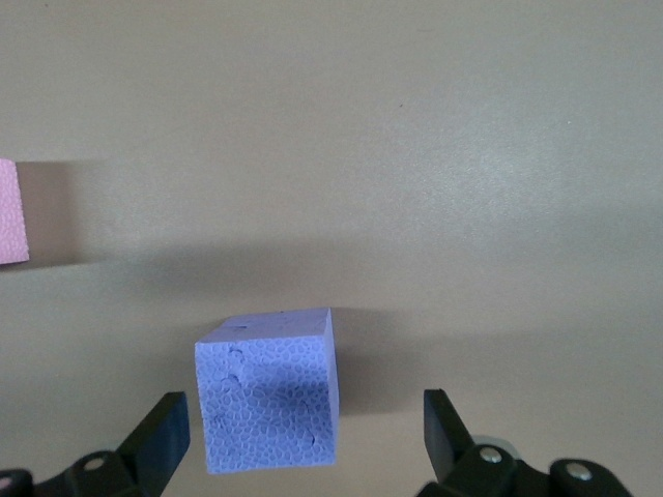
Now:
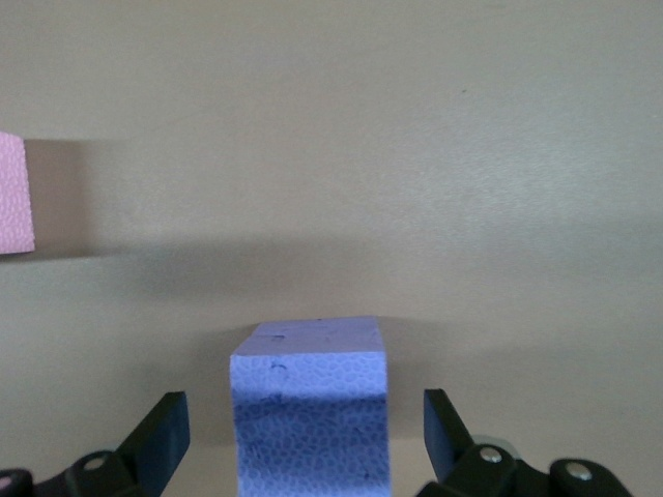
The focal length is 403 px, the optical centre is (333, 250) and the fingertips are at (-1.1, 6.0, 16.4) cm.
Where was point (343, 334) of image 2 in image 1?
[296, 323]
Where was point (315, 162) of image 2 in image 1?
[272, 173]
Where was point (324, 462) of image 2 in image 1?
[277, 430]
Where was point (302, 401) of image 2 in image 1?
[256, 379]
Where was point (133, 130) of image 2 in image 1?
[111, 151]
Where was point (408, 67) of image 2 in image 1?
[351, 87]
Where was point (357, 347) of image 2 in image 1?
[303, 332]
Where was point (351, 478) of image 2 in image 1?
[300, 443]
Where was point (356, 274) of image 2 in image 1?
[313, 271]
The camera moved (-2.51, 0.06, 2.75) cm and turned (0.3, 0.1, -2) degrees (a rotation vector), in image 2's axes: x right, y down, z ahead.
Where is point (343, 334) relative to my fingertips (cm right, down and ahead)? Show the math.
Same point in image 1: (296, 323)
Lens distortion: small
Without the rotation = (296, 323) rotated by (-0.3, -0.1, 2) degrees = (293, 324)
Disparity in x = 293 − 343 = -50 px
Pixels from centre = 293 − 333 = -40 px
Depth = (focal length × move right − pixels from centre × move ahead) ÷ disparity = (403 × (-2.51) − (-40) × 2.75) ÷ (-50) = (-1011.53 − (-110)) ÷ (-50) = -901.53 ÷ (-50) = 18.0 cm
Right of the camera = (x − centre x) × depth ÷ focal length = (343 − 333) × 18.0 ÷ 403 = 0.4 cm
Down from the camera = (y − centre y) × depth ÷ focal length = (334 − 250) × 18.0 ÷ 403 = 3.8 cm
Offset = (right, down, depth) − fingertips = (0.4, 3.8, 18.0) − (-1.1, 6.0, 16.4) = (1.5, -2.2, 1.6) cm
Would closing now pinch that exact spot? no
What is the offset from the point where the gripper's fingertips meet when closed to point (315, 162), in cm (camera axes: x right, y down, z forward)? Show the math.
Same point in image 1: (272, 173)
Lens distortion: small
Without the rotation = (272, 173) rotated by (-0.3, -0.1, 2) degrees = (274, 173)
Disparity in x = 274 − 315 = -41 px
Pixels from centre = 274 − 333 = -59 px
Depth = (focal length × move right − pixels from centre × move ahead) ÷ disparity = (403 × (-2.51) − (-59) × 2.75) ÷ (-41) = (-1011.53 − (-162.25)) ÷ (-41) = -849.28 ÷ (-41) = 20.7 cm
Right of the camera = (x − centre x) × depth ÷ focal length = (315 − 333) × 20.7 ÷ 403 = -0.9 cm
Down from the camera = (y − centre y) × depth ÷ focal length = (162 − 250) × 20.7 ÷ 403 = -4.5 cm
Offset = (right, down, depth) − fingertips = (-0.9, -4.5, 20.7) − (-1.1, 6.0, 16.4) = (0.2, -10.5, 4.3) cm
Would closing now pinch that exact spot? no
